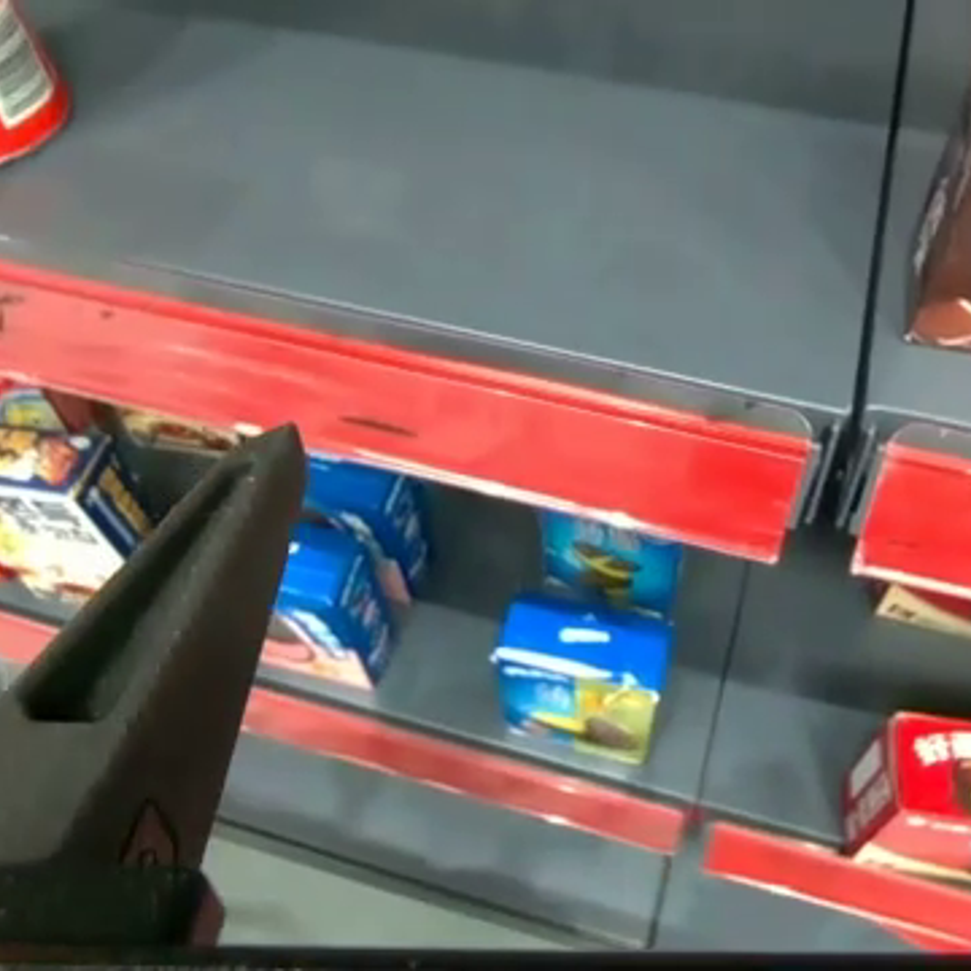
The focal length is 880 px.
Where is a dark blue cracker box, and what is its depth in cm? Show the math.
Pixel: (581, 656)
Edges: (495, 655), (660, 694)
Size in pixels = sqrt((660 - 495)^2 + (694 - 655)^2) = 170 px
Actual size ≈ 9.3 cm
Depth = focal length * actual size / size in pixels = 880 * 9.3 / 170 = 48.1 cm
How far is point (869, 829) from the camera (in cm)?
50.2
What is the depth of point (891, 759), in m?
0.48
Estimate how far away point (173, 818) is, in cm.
8.2
